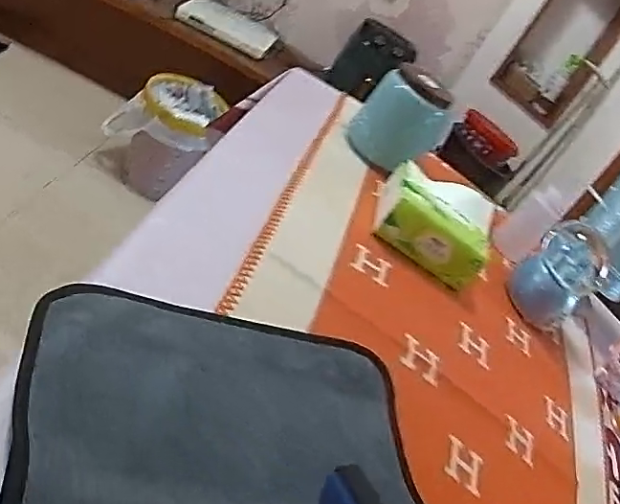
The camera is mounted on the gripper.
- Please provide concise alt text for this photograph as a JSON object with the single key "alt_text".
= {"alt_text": "A tilted view of a table in a room, with a patterned cloth, a dark-edged mat and several household items on it."}
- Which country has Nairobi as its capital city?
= Nairobi is the capital city of Kenya.
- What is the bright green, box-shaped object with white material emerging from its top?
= A pack of tissues
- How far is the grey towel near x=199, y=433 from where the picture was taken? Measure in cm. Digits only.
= 35.9
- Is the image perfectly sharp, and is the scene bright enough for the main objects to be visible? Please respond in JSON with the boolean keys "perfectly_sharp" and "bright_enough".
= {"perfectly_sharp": false, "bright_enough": true}
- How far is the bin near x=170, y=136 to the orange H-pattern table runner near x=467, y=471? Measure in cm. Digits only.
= 131.6
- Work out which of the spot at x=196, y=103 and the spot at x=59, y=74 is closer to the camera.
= spot at x=196, y=103
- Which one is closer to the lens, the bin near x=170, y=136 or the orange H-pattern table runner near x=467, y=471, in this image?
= orange H-pattern table runner
